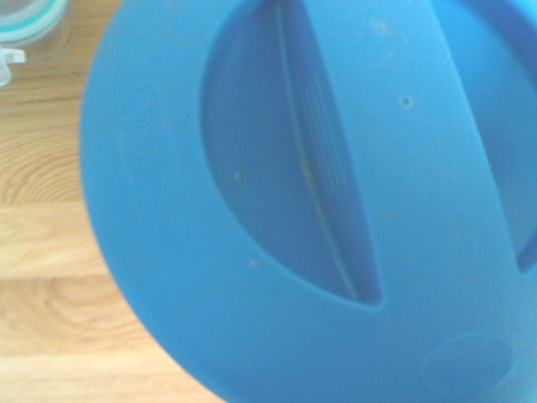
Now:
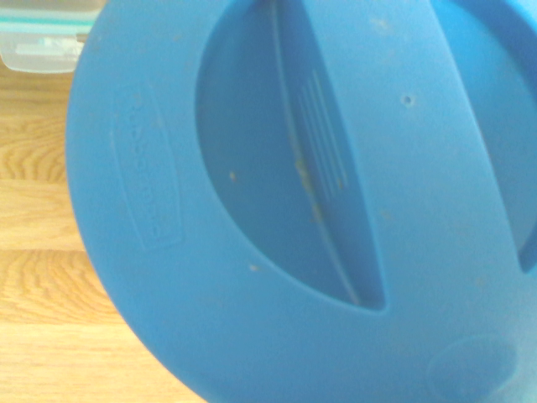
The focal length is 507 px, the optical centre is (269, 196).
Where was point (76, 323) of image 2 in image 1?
[45, 355]
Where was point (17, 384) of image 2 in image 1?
out of view
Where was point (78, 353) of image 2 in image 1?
[49, 387]
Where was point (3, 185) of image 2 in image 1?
out of view
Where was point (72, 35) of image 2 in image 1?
[4, 45]
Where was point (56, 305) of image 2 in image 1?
[22, 337]
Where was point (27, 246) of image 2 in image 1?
out of view
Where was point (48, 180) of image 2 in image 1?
[4, 203]
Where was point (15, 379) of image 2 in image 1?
out of view
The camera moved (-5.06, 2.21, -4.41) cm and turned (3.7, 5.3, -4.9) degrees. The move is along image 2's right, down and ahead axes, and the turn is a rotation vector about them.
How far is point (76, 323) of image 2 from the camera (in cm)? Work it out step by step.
Match in image 1: (45, 355)
Lens distortion: small
Corrected for the turn = (45, 355) rotated by (-3.7, -5.3, 4.9) degrees = (-35, 377)
Parallax in x = -35 - 76 = -111 px
Pixels from centre = -35 - 269 = -304 px
Depth = (focal length * move right - pixels from centre * move ahead) / parallax = (507 * (-5.06) - (-304) * (-4.41)) / (-111) = (-2565.42 - 1340.64) / (-111) = -3906.06 / (-111) = 35.2 cm
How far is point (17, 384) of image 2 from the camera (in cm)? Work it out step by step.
Match in image 1: out of view, so can't triangulate
Depth ~ 33.7 cm
